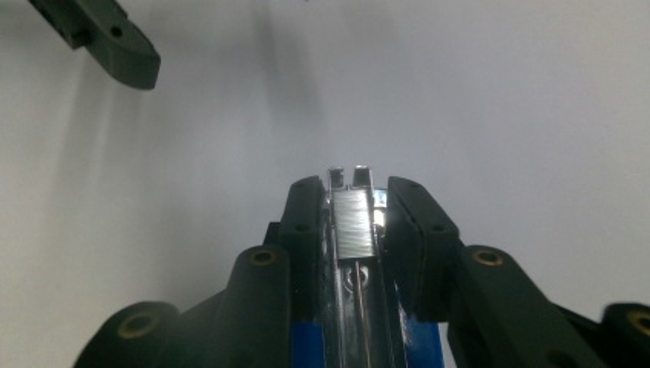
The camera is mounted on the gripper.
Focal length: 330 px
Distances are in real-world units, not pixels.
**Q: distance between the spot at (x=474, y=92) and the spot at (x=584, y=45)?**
8 cm

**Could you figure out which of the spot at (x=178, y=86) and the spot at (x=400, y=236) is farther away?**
The spot at (x=178, y=86)

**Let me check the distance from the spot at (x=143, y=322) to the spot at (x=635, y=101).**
24 cm

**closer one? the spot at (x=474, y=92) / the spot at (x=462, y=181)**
The spot at (x=462, y=181)

